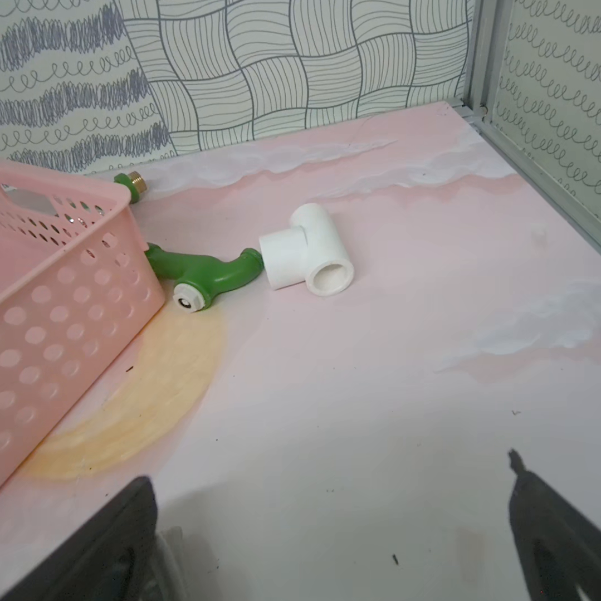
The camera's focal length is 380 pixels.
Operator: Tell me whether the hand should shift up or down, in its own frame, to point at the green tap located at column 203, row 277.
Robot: down
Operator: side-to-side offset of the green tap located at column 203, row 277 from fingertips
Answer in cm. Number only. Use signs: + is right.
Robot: -9.4
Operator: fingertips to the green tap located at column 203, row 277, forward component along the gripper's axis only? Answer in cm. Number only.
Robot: 18.2
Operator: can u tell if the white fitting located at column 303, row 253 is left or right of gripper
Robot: left
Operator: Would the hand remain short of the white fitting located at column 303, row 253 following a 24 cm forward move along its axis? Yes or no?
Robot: No
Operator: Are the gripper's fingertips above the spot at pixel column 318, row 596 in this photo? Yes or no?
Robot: Yes
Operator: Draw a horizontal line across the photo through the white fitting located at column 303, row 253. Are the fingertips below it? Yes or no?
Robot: Yes
